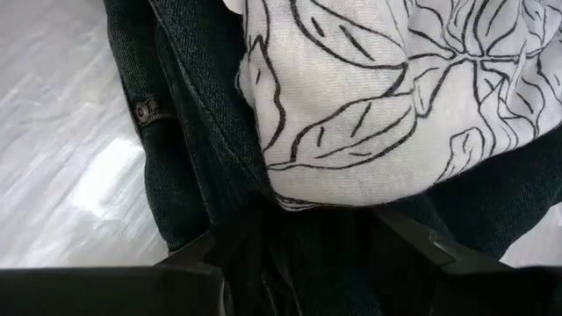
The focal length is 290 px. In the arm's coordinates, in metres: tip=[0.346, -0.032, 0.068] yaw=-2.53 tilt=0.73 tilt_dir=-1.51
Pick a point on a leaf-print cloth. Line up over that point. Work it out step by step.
Leaf-print cloth: pixel (397, 88)
Where the gripper would land: (309, 210)
Gap right in the picture ≈ 0.003 m
Gap up in the picture ≈ 0.031 m
Picture right, in the arm's axes = (cos(yaw), sin(yaw)) = (cos(-2.53), sin(-2.53)) = (-0.819, -0.574)
Picture up, in the arm's axes = (-sin(yaw), cos(yaw)) = (0.574, -0.819)
Move = gap right × picture right + gap up × picture up = 0.003 × (-0.819, -0.574) + 0.031 × (0.574, -0.819) = (0.015, -0.027) m
Goal = tip + move = (0.346, -0.032) + (0.015, -0.027) = (0.361, -0.059) m
Distance to move = √(0.015² + (-0.027)²) = 0.031 m
Lined up already (within 0.02 m)? 0.031 ≥ 0.02, so no
